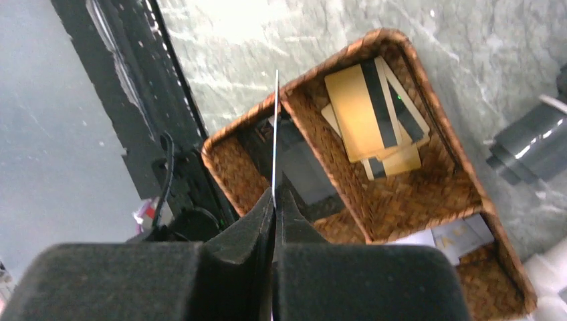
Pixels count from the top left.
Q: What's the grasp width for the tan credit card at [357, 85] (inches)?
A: 2.1 inches.
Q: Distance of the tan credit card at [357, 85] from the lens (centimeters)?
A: 27.3 centimeters.
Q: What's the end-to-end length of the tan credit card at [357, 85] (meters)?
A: 0.095 meters.
